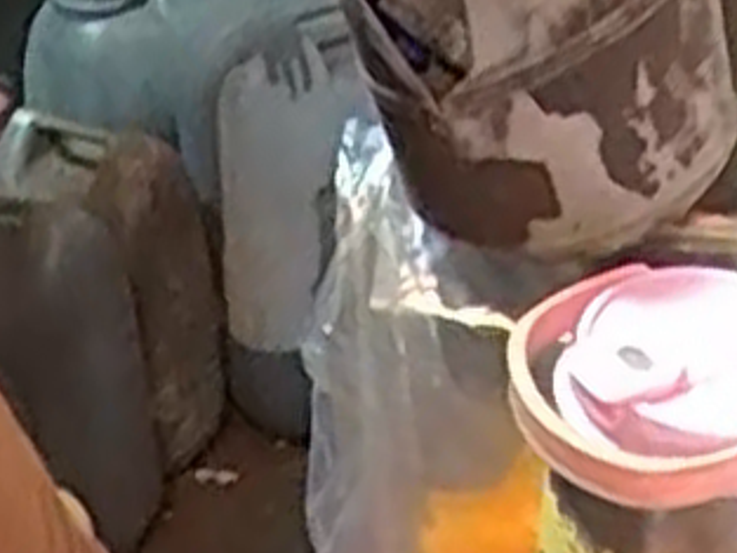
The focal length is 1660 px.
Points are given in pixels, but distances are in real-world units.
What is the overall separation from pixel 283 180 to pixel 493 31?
56.1 cm

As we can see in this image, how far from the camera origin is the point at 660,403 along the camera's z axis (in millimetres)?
433

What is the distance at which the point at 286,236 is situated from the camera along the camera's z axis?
1.013 metres

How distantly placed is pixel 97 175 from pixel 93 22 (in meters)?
0.104

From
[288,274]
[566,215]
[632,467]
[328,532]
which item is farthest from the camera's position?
[288,274]

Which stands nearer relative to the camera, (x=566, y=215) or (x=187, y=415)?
(x=566, y=215)

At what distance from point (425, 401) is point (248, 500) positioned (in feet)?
1.979

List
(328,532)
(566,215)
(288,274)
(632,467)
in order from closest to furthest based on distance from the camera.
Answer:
(632,467) < (566,215) < (328,532) < (288,274)

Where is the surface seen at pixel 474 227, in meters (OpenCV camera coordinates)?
(0.032, -0.015, 0.504)

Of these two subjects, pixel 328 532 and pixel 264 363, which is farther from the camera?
pixel 264 363

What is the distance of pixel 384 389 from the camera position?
0.556 meters

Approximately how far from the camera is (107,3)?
1.080m

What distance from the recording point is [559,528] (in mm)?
473

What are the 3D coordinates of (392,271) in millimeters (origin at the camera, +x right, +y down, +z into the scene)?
(8, -2, 556)

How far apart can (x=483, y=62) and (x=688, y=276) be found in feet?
0.308

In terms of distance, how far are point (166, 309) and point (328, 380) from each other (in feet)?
1.692

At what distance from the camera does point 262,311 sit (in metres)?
1.049

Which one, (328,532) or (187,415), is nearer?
(328,532)

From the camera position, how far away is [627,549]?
1.485 ft

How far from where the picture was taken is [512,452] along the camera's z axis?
0.561 m

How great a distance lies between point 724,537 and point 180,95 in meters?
0.677

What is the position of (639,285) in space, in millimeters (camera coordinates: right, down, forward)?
(81, 3, 492)

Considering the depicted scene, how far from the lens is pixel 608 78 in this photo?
470mm
